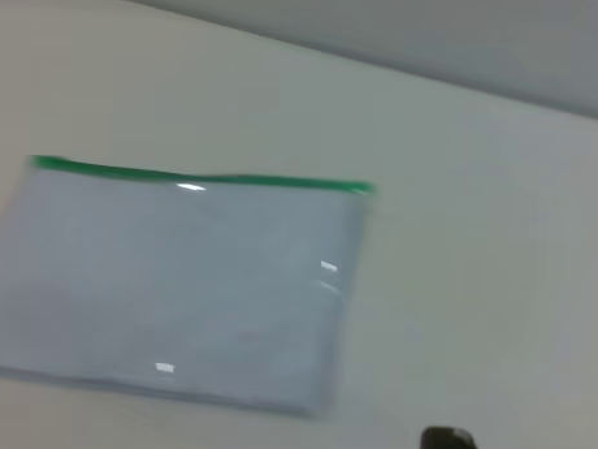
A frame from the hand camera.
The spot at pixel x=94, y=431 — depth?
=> 55.5 centimeters
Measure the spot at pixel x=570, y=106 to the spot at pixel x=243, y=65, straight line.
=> 32.7 centimeters
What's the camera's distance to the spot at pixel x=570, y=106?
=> 77.0 centimeters
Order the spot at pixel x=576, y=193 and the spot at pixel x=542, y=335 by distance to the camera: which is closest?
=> the spot at pixel x=542, y=335
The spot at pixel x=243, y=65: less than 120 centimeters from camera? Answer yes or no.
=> yes
